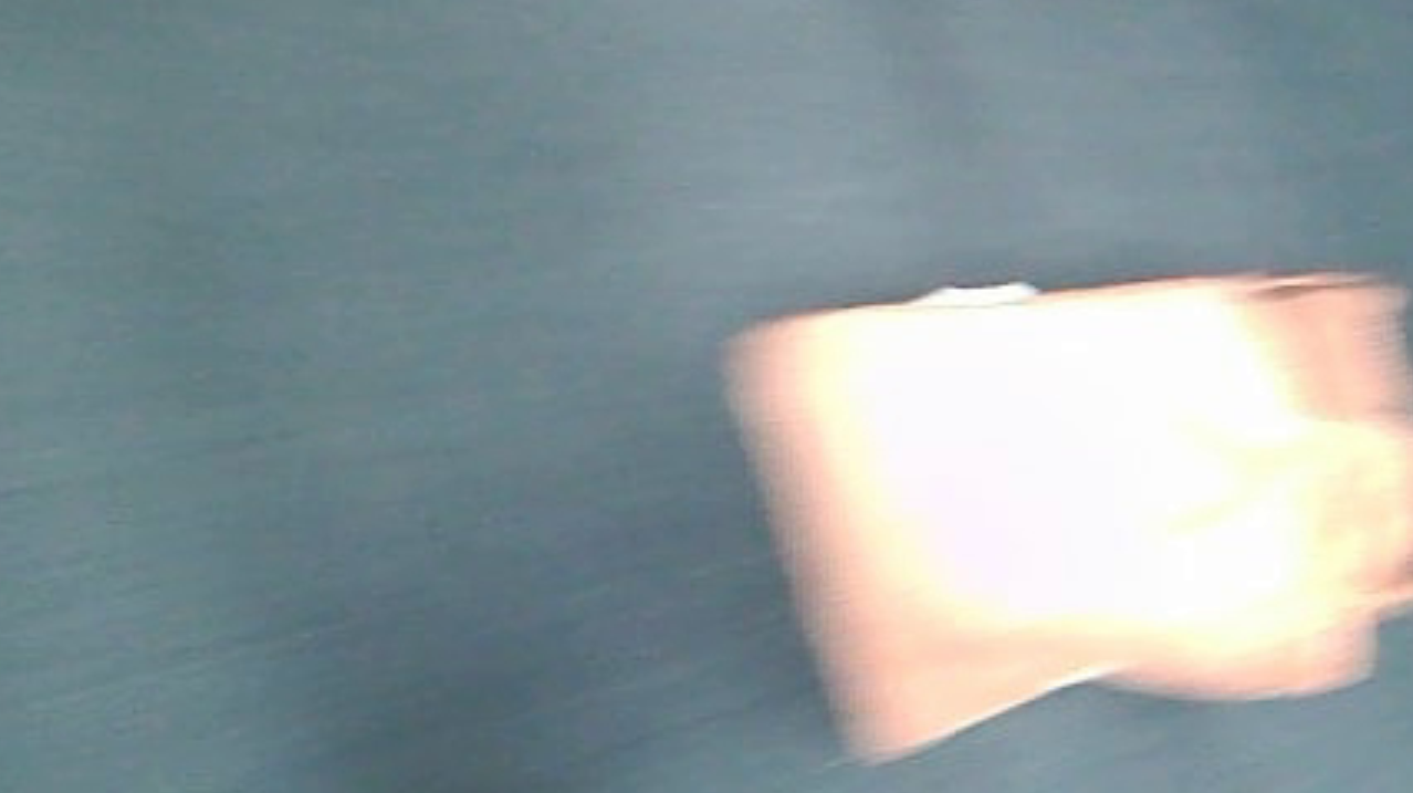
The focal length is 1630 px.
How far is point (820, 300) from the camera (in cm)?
45.5
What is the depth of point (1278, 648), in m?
0.451
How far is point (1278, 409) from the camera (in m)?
0.466
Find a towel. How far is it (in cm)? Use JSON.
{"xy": [1106, 505], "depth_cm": 45.5}
